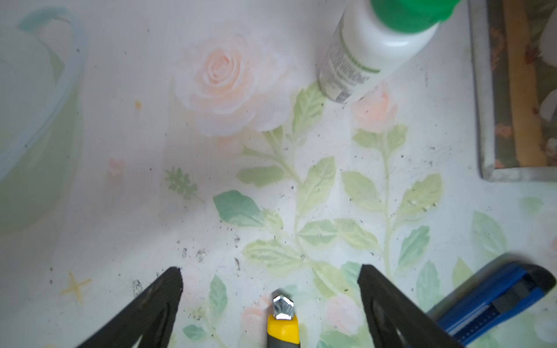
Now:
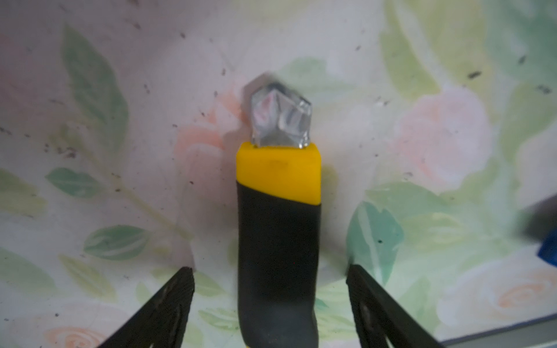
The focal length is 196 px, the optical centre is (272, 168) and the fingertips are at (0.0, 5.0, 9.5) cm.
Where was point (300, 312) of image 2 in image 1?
out of view
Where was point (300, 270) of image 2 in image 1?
out of view
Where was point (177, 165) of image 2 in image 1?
[241, 323]
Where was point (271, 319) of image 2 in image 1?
out of view
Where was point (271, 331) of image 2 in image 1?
out of view
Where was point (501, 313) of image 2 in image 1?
out of view
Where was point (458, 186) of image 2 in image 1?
[357, 332]
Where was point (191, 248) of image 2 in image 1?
out of view
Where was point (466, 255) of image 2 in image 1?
out of view
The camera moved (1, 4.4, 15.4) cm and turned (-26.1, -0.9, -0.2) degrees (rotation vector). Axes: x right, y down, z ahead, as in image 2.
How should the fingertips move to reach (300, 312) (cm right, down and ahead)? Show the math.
In image 1: out of view, so can't triangulate
Depth by eye ≈ 8.4 cm
Right of the camera ≈ 1.2 cm
Down from the camera ≈ 5.8 cm
Offset = (right, down, depth) - fingertips = (1.2, 5.8, 8.4) - (0.0, 5.0, 9.5) = (1.2, 0.8, -1.1) cm
Between the fingers? yes
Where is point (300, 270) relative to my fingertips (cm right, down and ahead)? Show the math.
In image 1: out of view, so can't triangulate
Depth by eye ≈ 7.6 cm
Right of the camera ≈ 1.1 cm
Down from the camera ≈ 3.7 cm
Offset = (right, down, depth) - fingertips = (1.1, 3.7, 7.6) - (0.0, 5.0, 9.5) = (1.1, -1.3, -1.9) cm
Between the fingers? no
